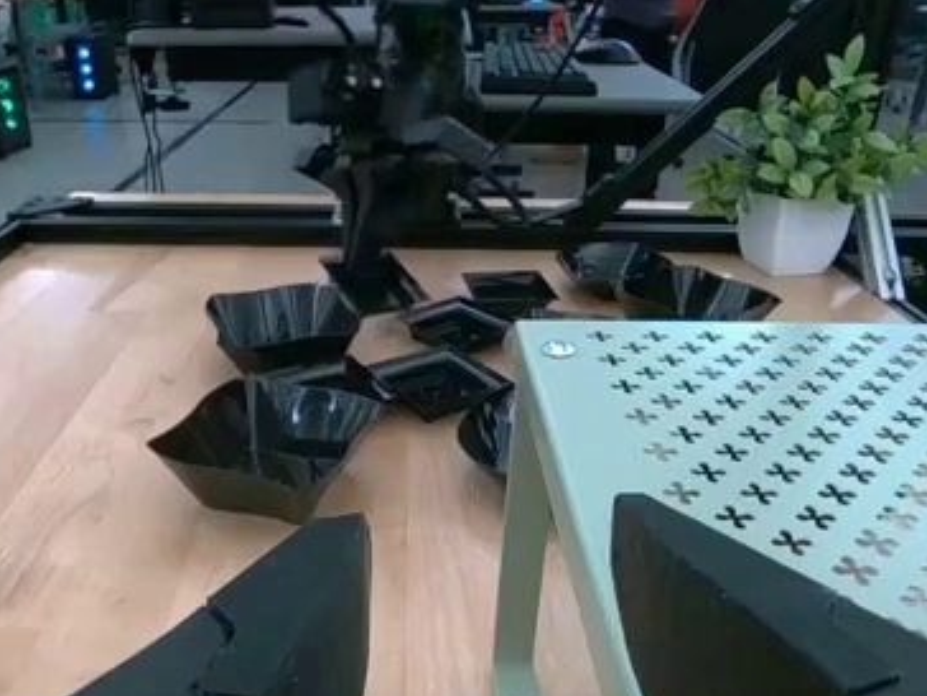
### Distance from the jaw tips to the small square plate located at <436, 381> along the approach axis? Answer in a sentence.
The axial distance from the jaws to the small square plate located at <436, 381> is 0.364 metres.

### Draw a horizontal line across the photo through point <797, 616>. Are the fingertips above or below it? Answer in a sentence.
The fingertips appear above point <797, 616> in the photo.

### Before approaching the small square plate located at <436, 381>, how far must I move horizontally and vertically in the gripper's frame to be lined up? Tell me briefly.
Move the gripper 0.007 metres right and 0.112 metres down.

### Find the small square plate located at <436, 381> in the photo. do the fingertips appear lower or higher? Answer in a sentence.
In the photo, the fingertips appear lower than the small square plate located at <436, 381>.

